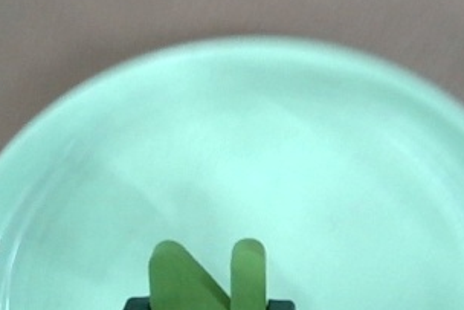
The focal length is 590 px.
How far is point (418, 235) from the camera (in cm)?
19.4
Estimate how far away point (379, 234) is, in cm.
19.5
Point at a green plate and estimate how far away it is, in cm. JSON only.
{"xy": [402, 225], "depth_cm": 19.4}
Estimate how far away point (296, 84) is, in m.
0.18
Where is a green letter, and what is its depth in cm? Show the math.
Location: (185, 290)
Endpoints: (151, 304), (266, 302)
Apparent size = √((266 - 151)² + (304 - 302)²) = 115 px
Real size ≈ 2.9 cm
Depth = focal length · real size / apparent size = 590 · 2.9 / 115 = 14.9 cm
